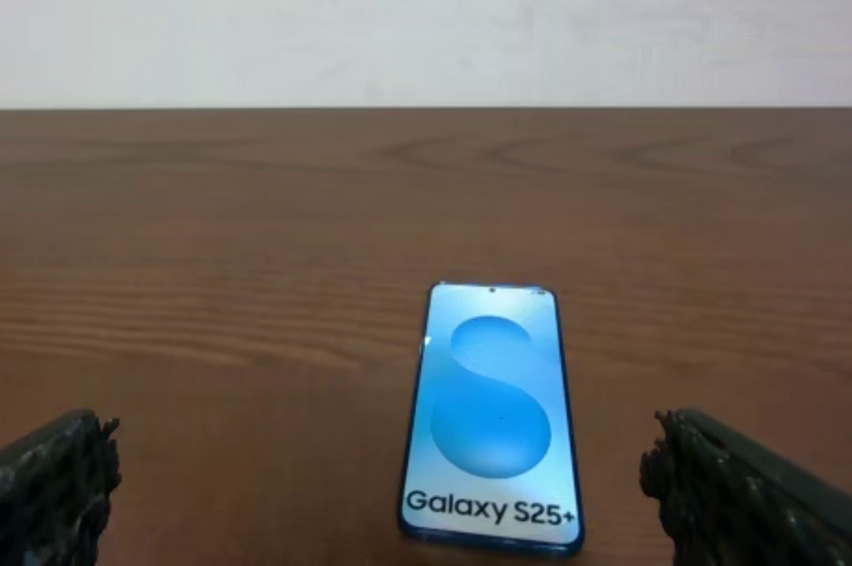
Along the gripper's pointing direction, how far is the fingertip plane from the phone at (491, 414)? Roughly 14.8 centimeters
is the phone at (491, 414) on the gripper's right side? Yes
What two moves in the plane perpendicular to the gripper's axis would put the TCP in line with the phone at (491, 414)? 5.4 centimeters right, 13.1 centimeters down
